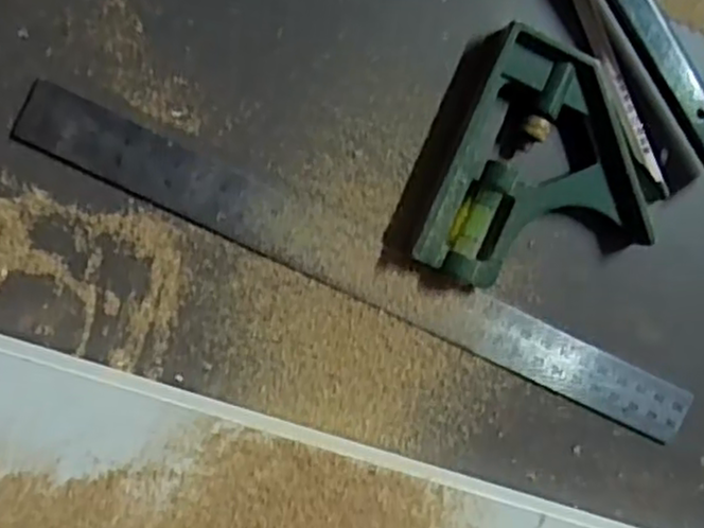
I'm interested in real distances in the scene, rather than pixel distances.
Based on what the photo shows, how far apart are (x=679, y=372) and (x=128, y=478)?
240 mm

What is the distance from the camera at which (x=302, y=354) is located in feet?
1.030

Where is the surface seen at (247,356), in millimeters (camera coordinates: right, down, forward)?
(-43, 38, 311)

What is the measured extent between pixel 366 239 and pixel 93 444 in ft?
0.435

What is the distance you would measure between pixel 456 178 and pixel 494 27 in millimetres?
67

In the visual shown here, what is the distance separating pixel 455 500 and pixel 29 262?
0.195 meters

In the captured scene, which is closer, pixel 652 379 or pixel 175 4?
pixel 175 4

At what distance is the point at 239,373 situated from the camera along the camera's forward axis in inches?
12.26

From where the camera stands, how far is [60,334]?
30.0cm

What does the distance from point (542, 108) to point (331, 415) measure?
155 mm

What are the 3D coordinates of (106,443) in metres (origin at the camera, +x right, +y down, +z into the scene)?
(-0.093, 0.068, 0.287)

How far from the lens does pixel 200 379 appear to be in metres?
0.309

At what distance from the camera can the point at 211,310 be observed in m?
0.307

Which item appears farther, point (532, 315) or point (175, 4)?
point (532, 315)

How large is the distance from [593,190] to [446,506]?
0.477 feet

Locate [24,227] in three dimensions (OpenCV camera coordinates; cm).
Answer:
(-12.7, -1.4, 29.5)

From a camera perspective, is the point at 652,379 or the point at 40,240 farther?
the point at 652,379

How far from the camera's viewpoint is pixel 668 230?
0.331 m

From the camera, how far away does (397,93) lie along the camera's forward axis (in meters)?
0.310

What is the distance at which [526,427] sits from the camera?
330 mm

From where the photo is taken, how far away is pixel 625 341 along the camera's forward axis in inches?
13.08
